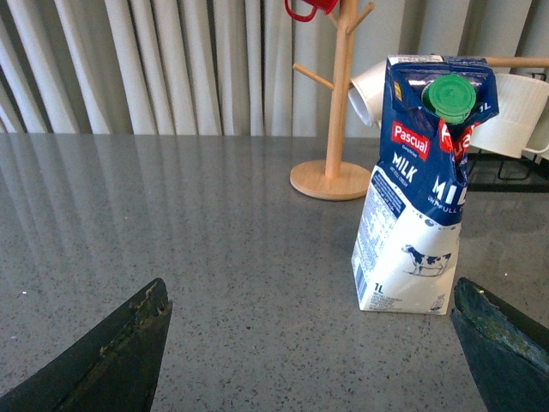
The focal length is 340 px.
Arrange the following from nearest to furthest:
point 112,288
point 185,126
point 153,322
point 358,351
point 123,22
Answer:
point 153,322, point 358,351, point 112,288, point 123,22, point 185,126

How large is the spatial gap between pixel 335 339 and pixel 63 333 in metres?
0.218

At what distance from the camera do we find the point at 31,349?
0.257m

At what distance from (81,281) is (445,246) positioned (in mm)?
318

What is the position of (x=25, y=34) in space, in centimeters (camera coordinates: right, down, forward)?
(-45.9, -32.4, 62.5)

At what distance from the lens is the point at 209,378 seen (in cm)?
24.1

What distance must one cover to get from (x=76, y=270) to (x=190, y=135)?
0.433 metres

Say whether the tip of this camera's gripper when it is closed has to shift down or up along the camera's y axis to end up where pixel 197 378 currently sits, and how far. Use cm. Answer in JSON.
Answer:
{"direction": "down", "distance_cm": 9.7}

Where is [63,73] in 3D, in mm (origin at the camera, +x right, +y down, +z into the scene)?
(-423, -275, 677)

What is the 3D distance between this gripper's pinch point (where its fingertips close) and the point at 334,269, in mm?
254

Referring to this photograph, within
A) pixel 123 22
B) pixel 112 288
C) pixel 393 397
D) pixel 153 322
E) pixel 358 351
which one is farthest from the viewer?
pixel 123 22

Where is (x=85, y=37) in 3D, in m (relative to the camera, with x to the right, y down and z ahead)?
(-0.358, -0.328, 0.640)

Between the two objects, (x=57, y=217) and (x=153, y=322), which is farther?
(x=57, y=217)

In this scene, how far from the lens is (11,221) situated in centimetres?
41.4

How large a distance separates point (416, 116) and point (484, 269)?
0.216 metres

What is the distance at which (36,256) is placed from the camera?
357 millimetres

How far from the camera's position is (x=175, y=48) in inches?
25.00

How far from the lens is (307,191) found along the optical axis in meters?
0.482

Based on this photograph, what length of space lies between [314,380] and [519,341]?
0.191 meters

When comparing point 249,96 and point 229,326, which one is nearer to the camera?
point 229,326

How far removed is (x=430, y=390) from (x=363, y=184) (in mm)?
304

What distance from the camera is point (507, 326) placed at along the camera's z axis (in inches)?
3.04

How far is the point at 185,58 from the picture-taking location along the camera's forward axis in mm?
657

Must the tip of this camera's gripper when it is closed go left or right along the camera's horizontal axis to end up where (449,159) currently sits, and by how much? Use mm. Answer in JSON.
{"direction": "right", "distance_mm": 96}

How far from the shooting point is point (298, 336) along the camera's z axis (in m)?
0.274

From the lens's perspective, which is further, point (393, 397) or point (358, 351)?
point (358, 351)

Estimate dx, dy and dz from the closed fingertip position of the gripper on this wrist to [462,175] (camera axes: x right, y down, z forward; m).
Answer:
(0.103, -0.043, 0.101)
